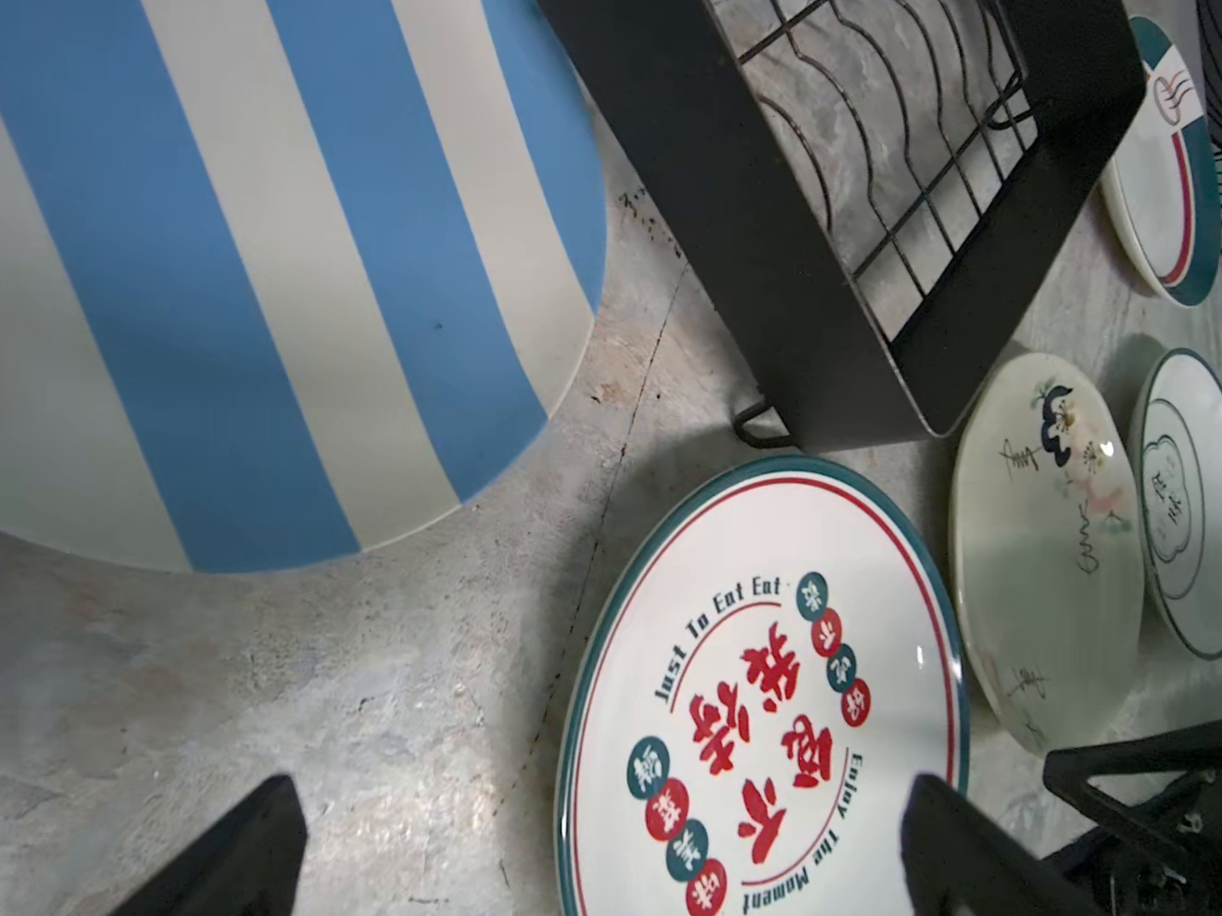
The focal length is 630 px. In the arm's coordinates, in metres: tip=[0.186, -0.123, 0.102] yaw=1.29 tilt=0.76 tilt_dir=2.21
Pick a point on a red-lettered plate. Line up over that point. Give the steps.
Red-lettered plate: pixel (772, 697)
Going straight down, the gripper lands at: (424, 671)
Error right in the image ≈ 0.134 m
Error up in the image ≈ -0.025 m
Image right, in the arm's axes = (cos(yaw), sin(yaw)) = (cos(1.29), sin(1.29)) = (0.277, 0.961)
Image up, in the arm's axes = (-sin(yaw), cos(yaw)) = (-0.961, 0.277)
Move = error right * image right + error up * image up = 0.134 * (0.277, 0.961) + (-0.025) * (-0.961, 0.277) = (0.061, 0.122) m
New position = tip + move = (0.186, -0.123) + (0.061, 0.122) = (0.247, -0.001) m
Length of the move = sqrt(0.061^2 + 0.122^2) = 0.136 m
Already lined up (within 0.02 m)? 0.136 >= 0.02, so no
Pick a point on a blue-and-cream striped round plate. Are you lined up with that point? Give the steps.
Blue-and-cream striped round plate: pixel (166, 169)
Going straight down, the gripper lands at: (424, 671)
Error right in the image ≈ -0.068 m
Error up in the image ≈ 0.119 m
Image right, in the arm's axes = (cos(yaw), sin(yaw)) = (cos(1.29), sin(1.29)) = (0.277, 0.961)
Image up, in the arm's axes = (-sin(yaw), cos(yaw)) = (-0.961, 0.277)
Move = error right * image right + error up * image up = -0.068 * (0.277, 0.961) + 0.119 * (-0.961, 0.277) = (-0.133, -0.032) m
New position = tip + move = (0.186, -0.123) + (-0.133, -0.032) = (0.053, -0.155) m
Length of the move = sqrt((-0.133)^2 + (-0.032)^2) = 0.137 m
Lined up (within 0.02 m)? 0.137 >= 0.02, so no
